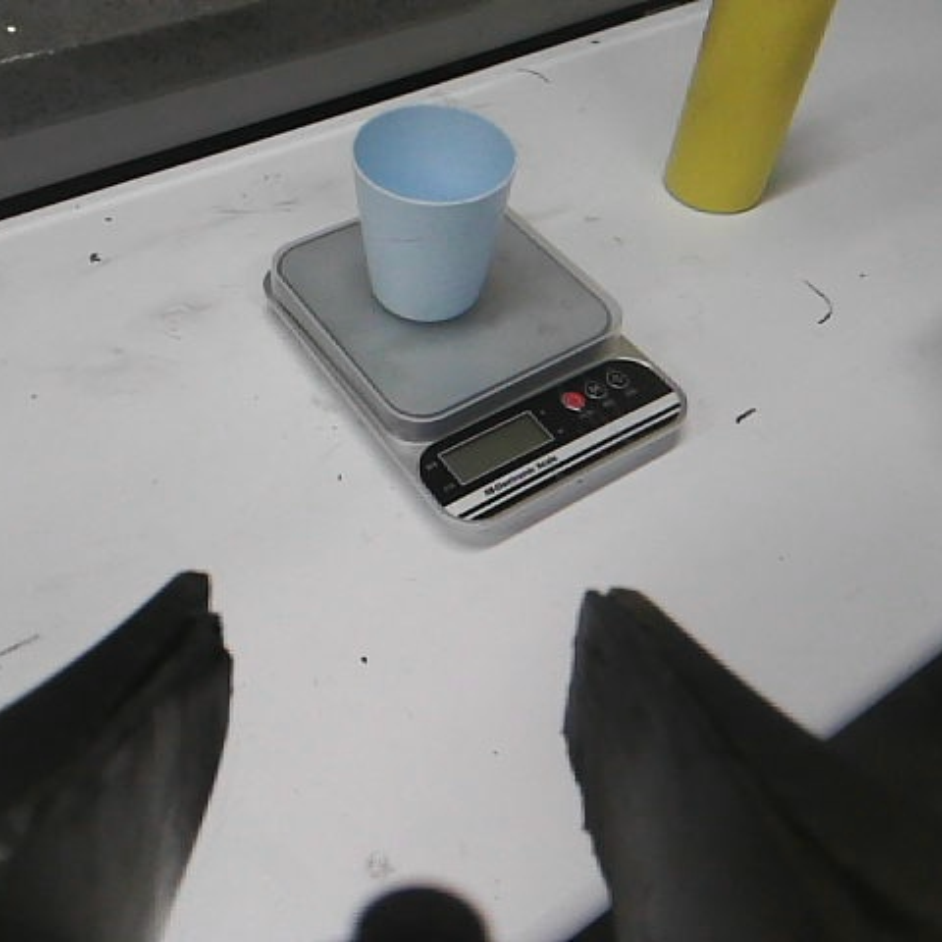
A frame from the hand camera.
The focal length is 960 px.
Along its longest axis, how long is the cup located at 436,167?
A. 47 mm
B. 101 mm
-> B.
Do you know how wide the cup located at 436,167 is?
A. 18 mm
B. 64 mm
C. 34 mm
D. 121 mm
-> B.
